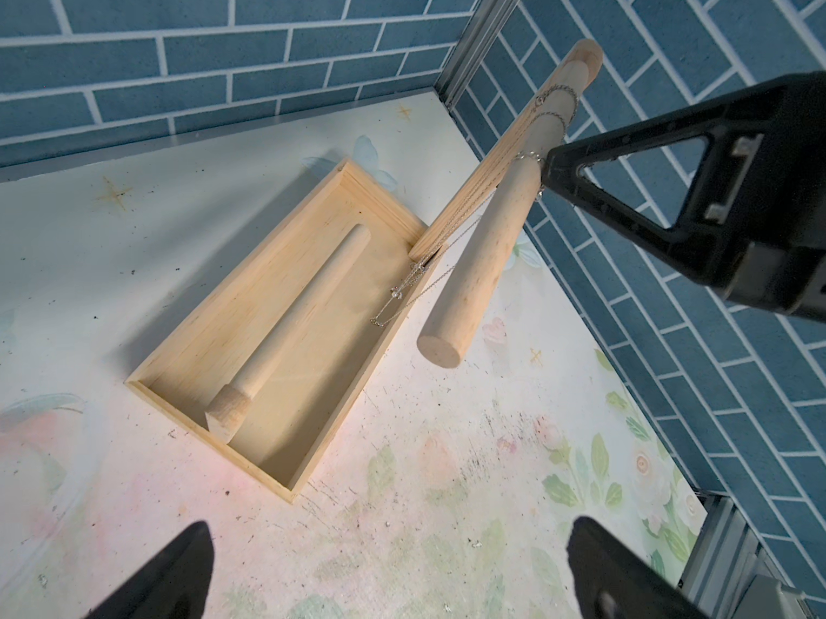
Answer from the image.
[request] In the camera image, is it false that the bar near <495, 234> isn't on the dowel near <299, 318>'s left?
[reply] no
[request] Raising the minimum range of a depth filter until one of the dowel near <299, 318> or the bar near <495, 234> is dropped, which goes first?
[reply] the bar
[request] If the bar near <495, 234> and the dowel near <299, 318> were accidentally swapped, on which side of the bar near <495, 234> would the dowel near <299, 318> then be, left or right?
[reply] right
